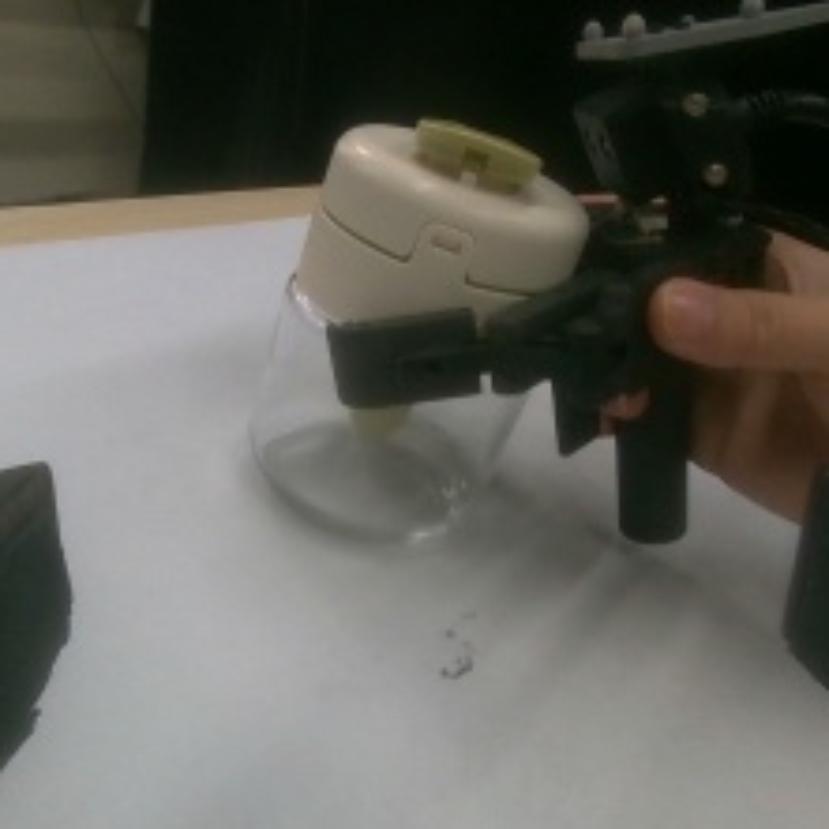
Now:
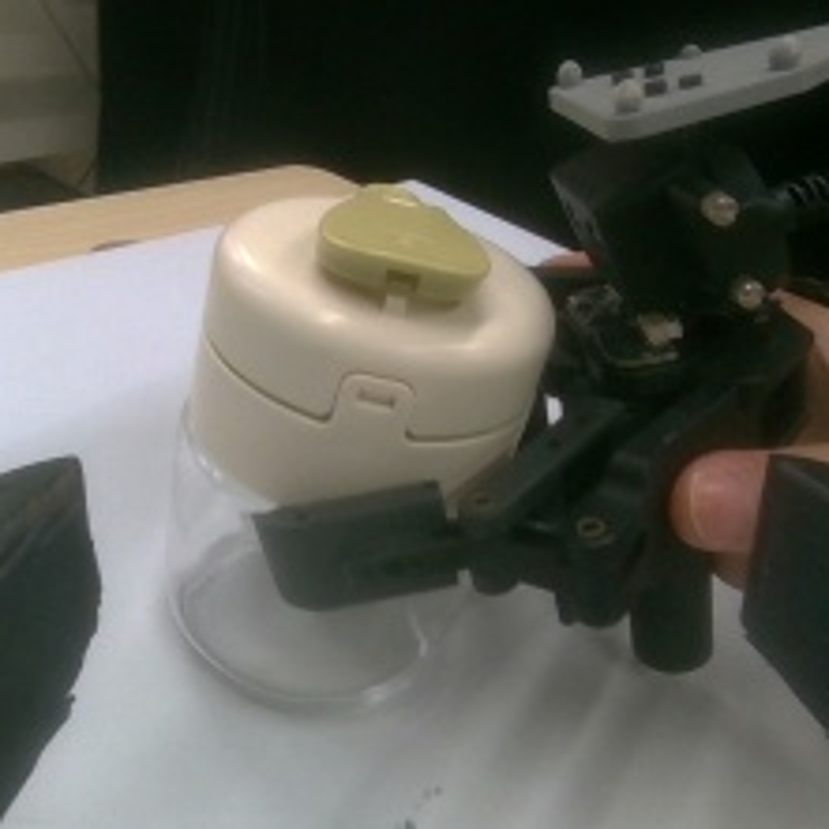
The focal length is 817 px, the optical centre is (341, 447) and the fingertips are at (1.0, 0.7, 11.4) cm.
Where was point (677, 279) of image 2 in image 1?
[664, 170]
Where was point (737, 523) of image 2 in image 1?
[698, 328]
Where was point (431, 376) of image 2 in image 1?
[489, 232]
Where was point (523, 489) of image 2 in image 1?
[537, 310]
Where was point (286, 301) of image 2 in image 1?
[390, 174]
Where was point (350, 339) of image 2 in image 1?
[432, 200]
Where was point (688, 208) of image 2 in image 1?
[673, 111]
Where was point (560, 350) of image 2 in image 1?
[587, 251]
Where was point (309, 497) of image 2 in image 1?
[378, 315]
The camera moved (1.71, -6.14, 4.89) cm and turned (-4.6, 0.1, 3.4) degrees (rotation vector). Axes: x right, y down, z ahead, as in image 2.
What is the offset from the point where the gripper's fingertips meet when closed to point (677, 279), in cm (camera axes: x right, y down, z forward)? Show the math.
Same point in image 1: (664, 170)
Lens distortion: small
Corrected for the turn = (664, 170) rotated by (4.6, -0.1, -3.4) degrees = (653, 75)
Shift in y = 75 - 279 = -204 px
Pixels from centre = 75 - 447 = -372 px
Depth = (focal length * move down - pixels from centre * move ahead) / shift = (817 * (-6.14) - (-372) * 4.89) / (-204) = (-5016.38 - (-1819.08)) / (-204) = -3197.3 / (-204) = 15.7 cm
Right of the camera = (x - centre x) * depth / focal length = (677 - 341) * 15.7 / 817 = 6.5 cm
Down from the camera = (y - centre y) * depth / focal length = (279 - 447) * 15.7 / 817 = -3.2 cm
From the fingertips = (right, down, depth) - fingertips = (6.5, -3.2, 15.7) - (1.0, 0.7, 11.4) = (5.5, -3.9, 4.3) cm
If I closed now, would that point be between the fingertips? no
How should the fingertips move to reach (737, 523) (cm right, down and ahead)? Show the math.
Same point in image 1: (698, 328)
Lens distortion: small
Corrected for the turn = (698, 328) rotated by (4.6, -0.1, -3.4) degrees = (692, 239)
Shift in y = 239 - 523 = -284 px
Pixels from centre = 239 - 447 = -208 px
Depth = (focal length * move down - pixels from centre * move ahead) / shift = (817 * (-6.14) - (-208) * 4.89) / (-284) = (-5016.38 - (-1017.12)) / (-284) = -3999.26 / (-284) = 14.1 cm
Right of the camera = (x - centre x) * depth / focal length = (737 - 341) * 14.1 / 817 = 6.8 cm
Down from the camera = (y - centre y) * depth / focal length = (523 - 447) * 14.1 / 817 = 1.3 cm
From the fingertips = (right, down, depth) - fingertips = (6.8, 1.3, 14.1) - (1.0, 0.7, 11.4) = (5.8, 0.6, 2.7) cm
If I closed now, would that point be between the fingertips? no
